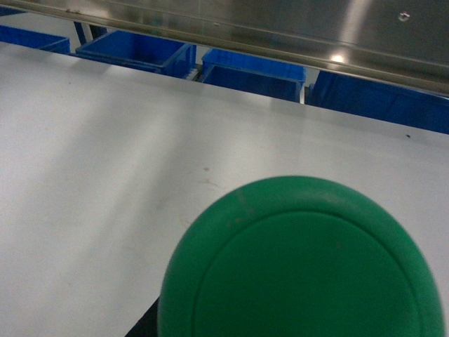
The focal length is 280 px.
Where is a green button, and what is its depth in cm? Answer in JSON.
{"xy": [302, 267], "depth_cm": 6.5}
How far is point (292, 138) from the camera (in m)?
0.383
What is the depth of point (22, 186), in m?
0.295
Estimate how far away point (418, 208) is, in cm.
32.8
